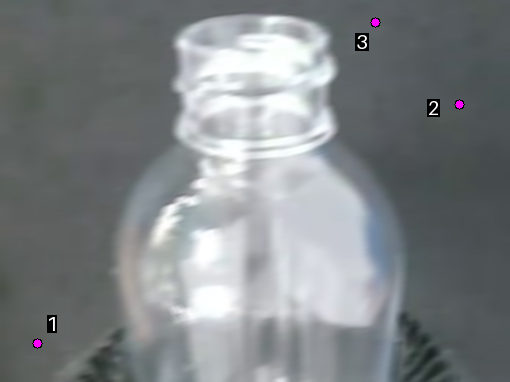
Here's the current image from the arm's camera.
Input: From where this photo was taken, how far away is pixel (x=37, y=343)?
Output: approximately 8.2 inches
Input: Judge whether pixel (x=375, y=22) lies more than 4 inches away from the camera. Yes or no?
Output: yes
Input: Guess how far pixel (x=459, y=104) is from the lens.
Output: approximately 8.0 inches
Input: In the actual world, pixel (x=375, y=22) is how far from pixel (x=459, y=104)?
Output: approximately 1.4 inches
